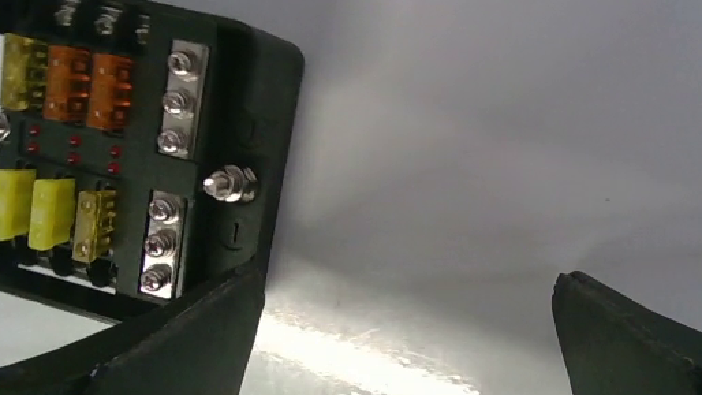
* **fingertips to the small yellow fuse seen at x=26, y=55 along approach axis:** 42 millimeters
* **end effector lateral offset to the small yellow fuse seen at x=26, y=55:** left by 99 millimeters
